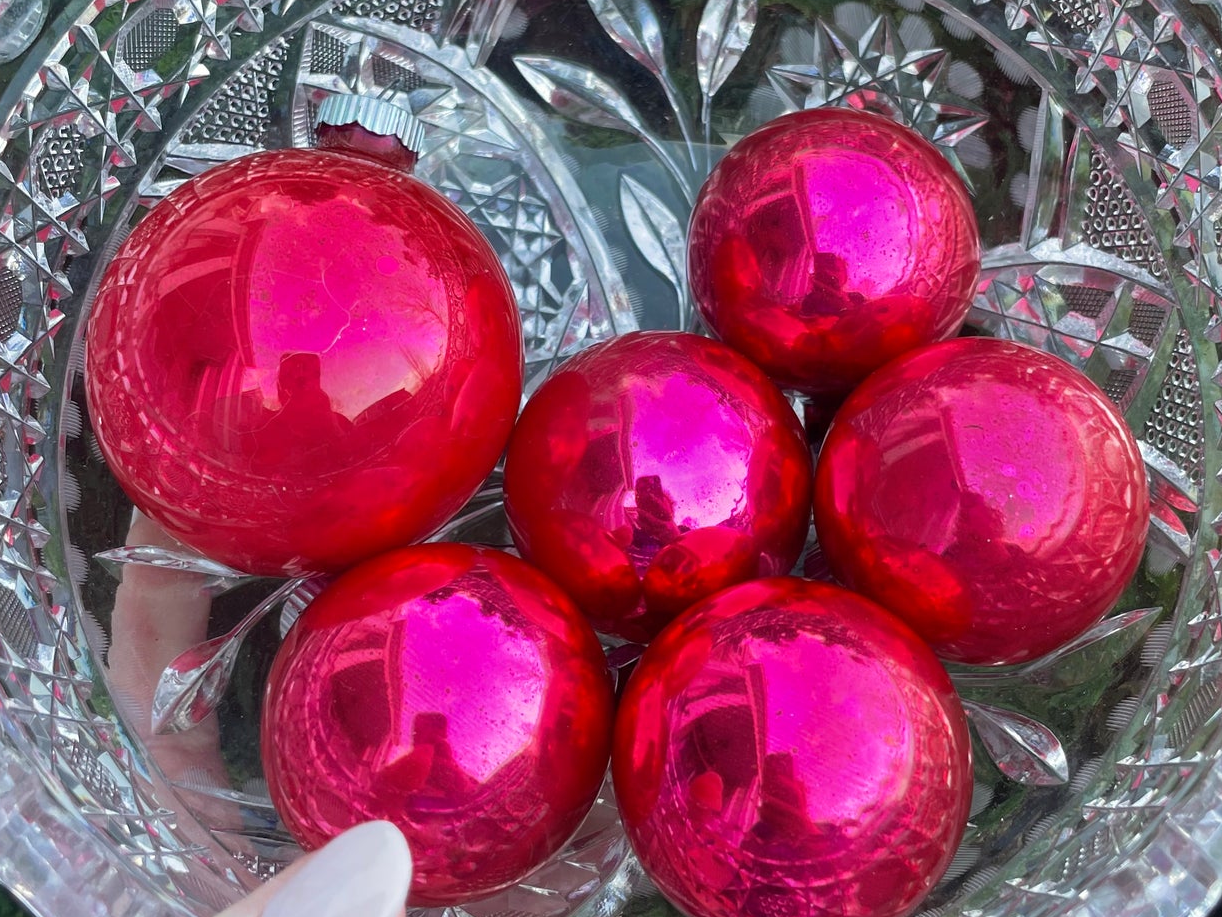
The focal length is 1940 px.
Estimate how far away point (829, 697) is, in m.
0.256
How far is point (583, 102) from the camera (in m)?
0.338
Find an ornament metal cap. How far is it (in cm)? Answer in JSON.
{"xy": [375, 116], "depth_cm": 29.7}
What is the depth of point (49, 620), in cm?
29.8
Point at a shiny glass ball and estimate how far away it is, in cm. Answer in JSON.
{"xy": [302, 361], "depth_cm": 26.3}
